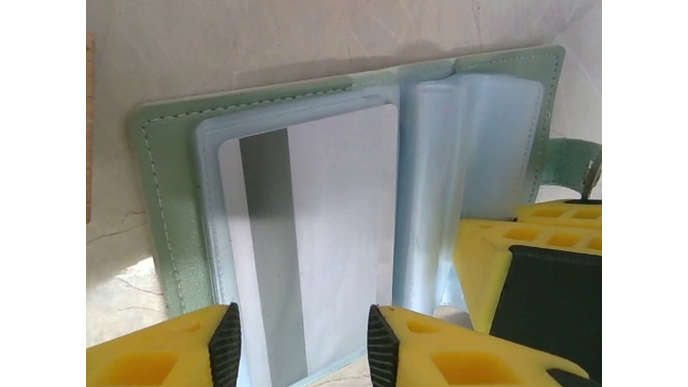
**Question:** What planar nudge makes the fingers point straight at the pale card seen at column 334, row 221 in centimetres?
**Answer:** right by 0.9; up by 0.5

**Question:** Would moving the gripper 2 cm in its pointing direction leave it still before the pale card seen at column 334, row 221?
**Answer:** yes

